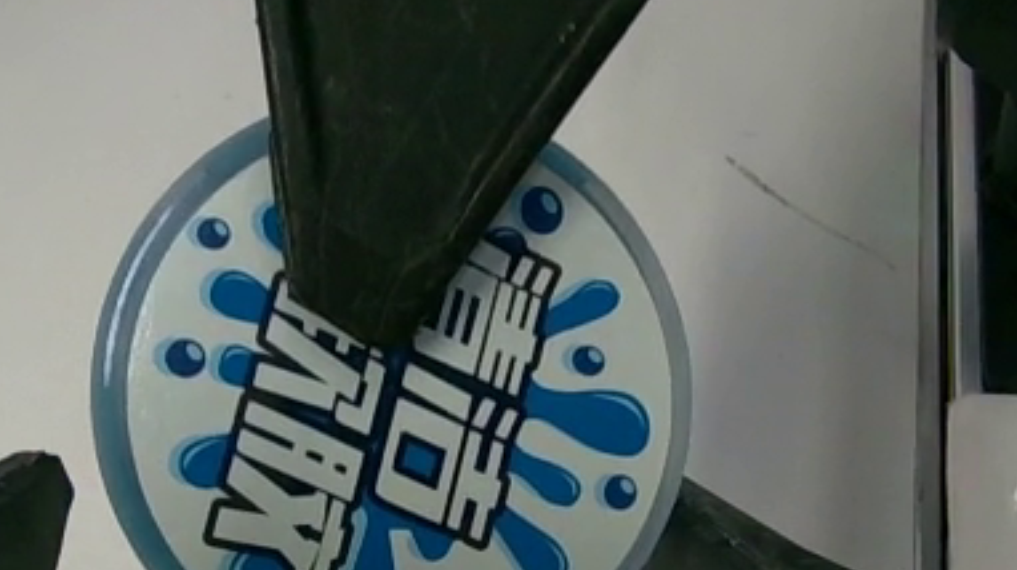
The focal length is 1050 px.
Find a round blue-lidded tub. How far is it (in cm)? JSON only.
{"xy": [403, 523], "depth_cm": 10.8}
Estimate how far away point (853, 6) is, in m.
0.521
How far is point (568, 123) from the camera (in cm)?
54.7
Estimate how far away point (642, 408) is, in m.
0.113
